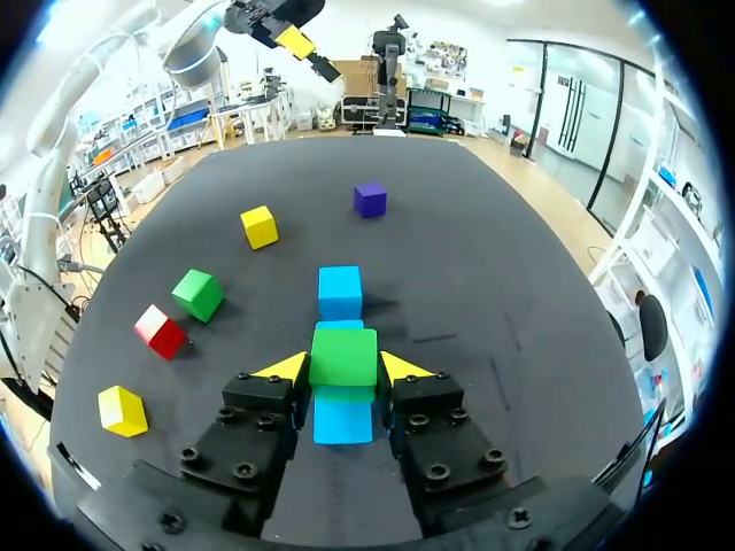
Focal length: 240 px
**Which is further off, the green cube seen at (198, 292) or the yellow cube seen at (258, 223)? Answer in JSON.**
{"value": "yellow cube"}

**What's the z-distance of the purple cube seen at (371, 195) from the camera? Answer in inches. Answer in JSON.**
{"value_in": 10.4}

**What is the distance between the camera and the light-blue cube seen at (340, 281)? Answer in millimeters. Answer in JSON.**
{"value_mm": 174}

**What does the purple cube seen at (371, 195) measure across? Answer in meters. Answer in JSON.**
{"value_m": 0.036}

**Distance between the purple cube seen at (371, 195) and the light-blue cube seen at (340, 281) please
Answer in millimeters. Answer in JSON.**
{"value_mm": 131}

